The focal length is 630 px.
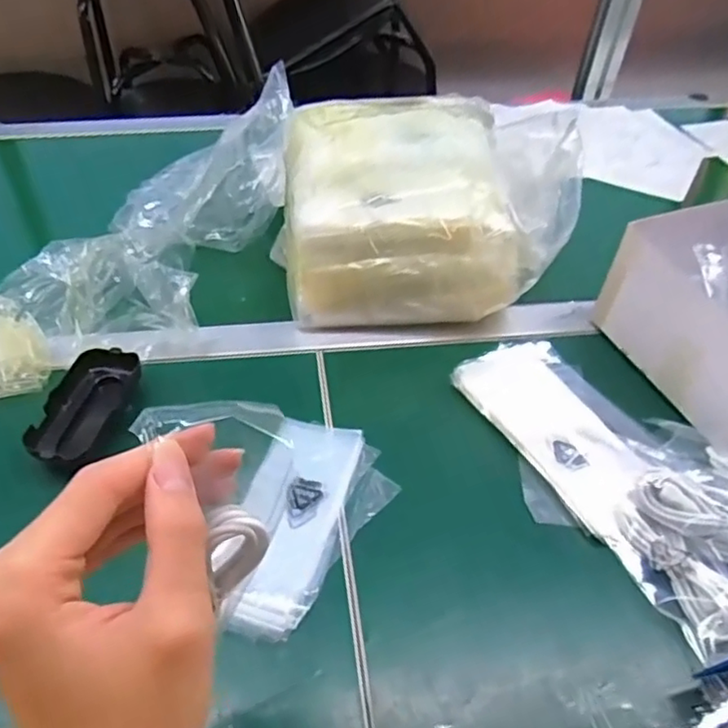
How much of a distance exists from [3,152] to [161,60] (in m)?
0.600

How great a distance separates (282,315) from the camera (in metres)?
0.579

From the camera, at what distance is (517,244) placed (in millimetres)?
515

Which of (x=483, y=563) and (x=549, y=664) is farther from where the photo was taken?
(x=483, y=563)

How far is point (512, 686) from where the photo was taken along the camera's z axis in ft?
1.129

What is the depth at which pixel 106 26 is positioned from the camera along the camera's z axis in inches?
58.63

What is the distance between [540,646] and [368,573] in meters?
0.118

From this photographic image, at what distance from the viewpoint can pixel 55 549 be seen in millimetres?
172

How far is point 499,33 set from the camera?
158.1 centimetres

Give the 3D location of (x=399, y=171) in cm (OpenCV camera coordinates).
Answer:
(2.7, -15.3, 53.1)

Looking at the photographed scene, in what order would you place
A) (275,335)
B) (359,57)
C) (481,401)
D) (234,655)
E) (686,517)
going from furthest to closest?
1. (359,57)
2. (275,335)
3. (481,401)
4. (686,517)
5. (234,655)

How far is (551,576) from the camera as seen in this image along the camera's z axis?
0.407 metres

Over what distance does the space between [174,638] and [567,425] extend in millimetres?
363

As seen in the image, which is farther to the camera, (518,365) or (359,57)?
(359,57)

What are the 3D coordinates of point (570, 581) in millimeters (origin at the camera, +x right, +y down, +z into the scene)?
(133, 142, 402)

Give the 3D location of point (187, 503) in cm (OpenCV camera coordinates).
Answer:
(-5.7, 4.5, 19.5)

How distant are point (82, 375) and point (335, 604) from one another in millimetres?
272

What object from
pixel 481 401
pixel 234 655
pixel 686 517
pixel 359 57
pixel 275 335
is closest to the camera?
pixel 234 655

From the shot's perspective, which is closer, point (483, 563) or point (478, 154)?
point (483, 563)

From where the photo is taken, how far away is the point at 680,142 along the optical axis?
0.849 meters

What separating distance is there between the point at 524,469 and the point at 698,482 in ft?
0.357

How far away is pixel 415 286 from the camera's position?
0.531 metres

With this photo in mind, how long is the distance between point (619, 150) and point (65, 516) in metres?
0.837
